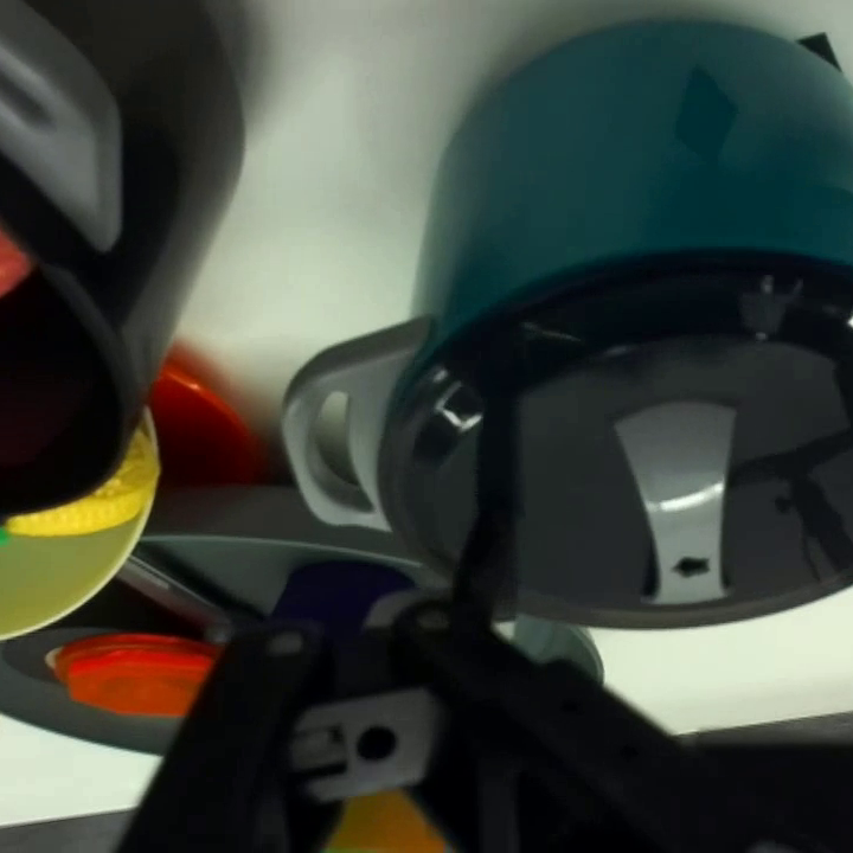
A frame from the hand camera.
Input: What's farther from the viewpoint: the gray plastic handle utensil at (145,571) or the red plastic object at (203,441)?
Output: The gray plastic handle utensil.
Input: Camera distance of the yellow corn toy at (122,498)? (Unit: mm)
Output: ~188 millimeters.
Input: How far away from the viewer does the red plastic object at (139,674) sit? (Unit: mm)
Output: ~322 millimeters.
